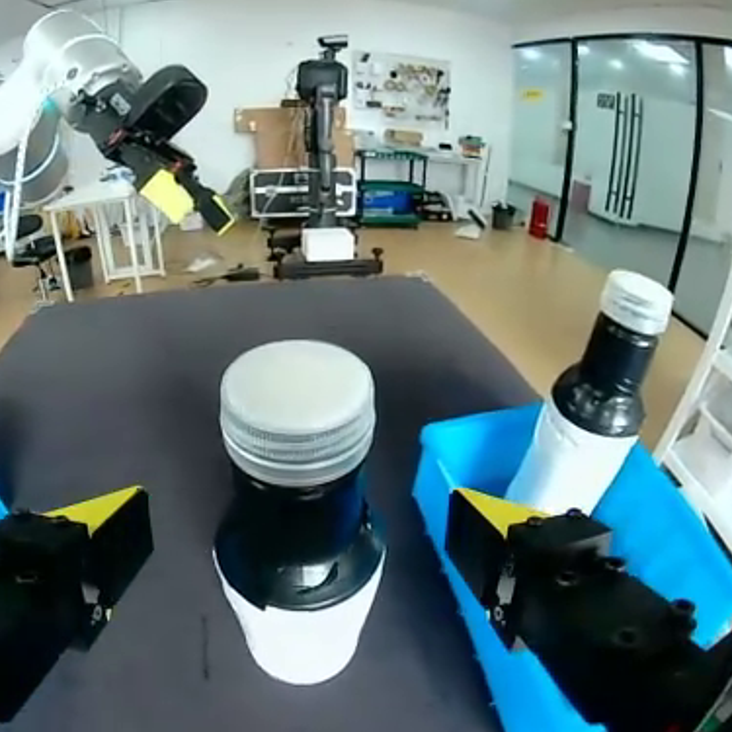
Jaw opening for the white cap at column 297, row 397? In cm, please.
about 3.7 cm
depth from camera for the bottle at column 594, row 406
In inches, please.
about 7.0 in
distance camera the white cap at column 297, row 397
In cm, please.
about 9.8 cm
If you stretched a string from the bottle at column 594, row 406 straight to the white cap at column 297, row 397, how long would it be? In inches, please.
about 6.7 in
